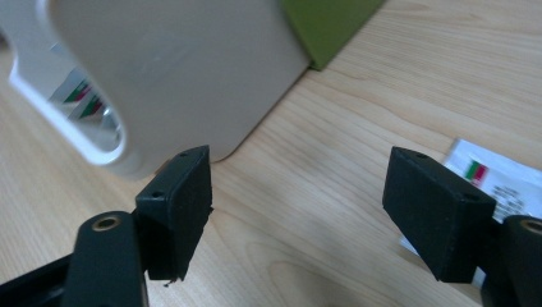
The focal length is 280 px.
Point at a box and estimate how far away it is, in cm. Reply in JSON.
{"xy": [184, 69], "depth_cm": 11.5}
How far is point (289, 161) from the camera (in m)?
0.163
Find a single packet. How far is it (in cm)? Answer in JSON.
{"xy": [505, 182], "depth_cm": 12.7}
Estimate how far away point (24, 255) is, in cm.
16.2
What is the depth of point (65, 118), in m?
0.133
